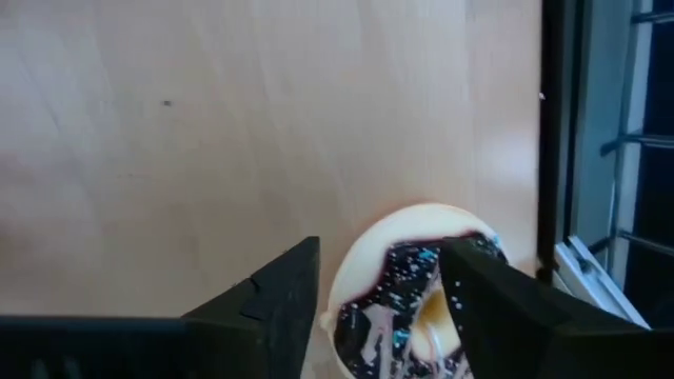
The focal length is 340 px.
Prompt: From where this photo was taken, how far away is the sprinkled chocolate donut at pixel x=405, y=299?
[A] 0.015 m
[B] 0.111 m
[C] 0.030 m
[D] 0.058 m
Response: B

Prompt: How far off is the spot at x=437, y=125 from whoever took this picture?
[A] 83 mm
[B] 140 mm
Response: B

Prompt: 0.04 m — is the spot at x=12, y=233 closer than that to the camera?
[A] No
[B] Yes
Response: A

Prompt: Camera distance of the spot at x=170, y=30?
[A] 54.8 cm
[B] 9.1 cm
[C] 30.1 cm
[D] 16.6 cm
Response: B

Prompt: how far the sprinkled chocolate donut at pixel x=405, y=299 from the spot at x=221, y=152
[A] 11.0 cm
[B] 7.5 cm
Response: B

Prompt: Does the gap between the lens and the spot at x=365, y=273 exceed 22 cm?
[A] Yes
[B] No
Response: B

